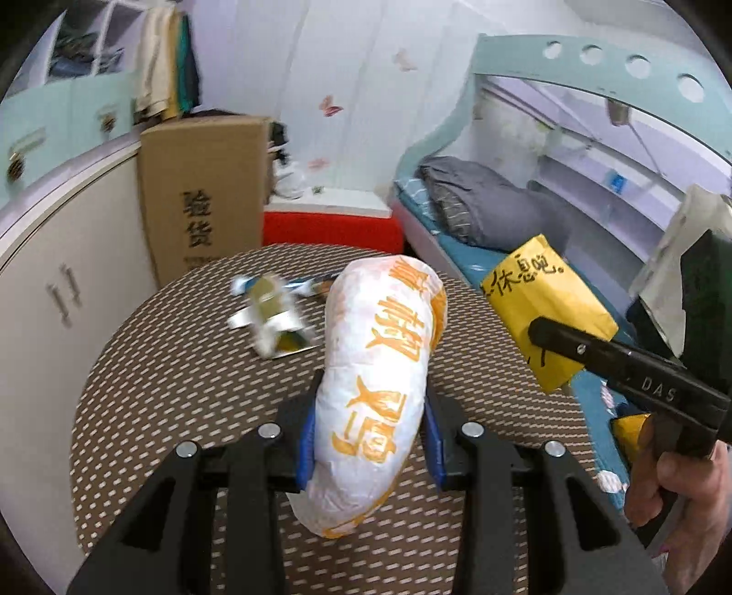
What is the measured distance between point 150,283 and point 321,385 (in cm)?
114.3

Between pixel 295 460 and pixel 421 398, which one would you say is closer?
pixel 295 460

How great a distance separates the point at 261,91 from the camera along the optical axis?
1064 millimetres

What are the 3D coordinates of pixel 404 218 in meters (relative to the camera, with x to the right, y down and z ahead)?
(0.206, -0.504, 1.563)

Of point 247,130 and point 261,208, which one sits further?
point 261,208

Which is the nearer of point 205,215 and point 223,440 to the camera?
point 223,440

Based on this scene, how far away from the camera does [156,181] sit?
2.160 feet

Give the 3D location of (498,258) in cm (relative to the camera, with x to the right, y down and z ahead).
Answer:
(63.5, -22.9, 125.6)

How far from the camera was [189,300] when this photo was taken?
0.272 metres

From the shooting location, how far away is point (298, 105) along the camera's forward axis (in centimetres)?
118.2

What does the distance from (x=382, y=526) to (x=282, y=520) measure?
70 millimetres

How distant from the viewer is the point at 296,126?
4.147 ft

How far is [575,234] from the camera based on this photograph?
61.22 inches

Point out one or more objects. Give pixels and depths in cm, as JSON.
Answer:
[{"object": "cardboard box", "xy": [201, 192], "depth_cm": 75.3}, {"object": "dotted table", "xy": [183, 389], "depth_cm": 19.8}, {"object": "crumpled carton", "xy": [275, 316], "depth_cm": 25.0}]

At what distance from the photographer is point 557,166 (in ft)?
5.197

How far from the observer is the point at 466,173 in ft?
4.580

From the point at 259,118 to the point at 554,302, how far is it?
39.06 inches

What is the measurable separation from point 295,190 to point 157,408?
1.335 metres
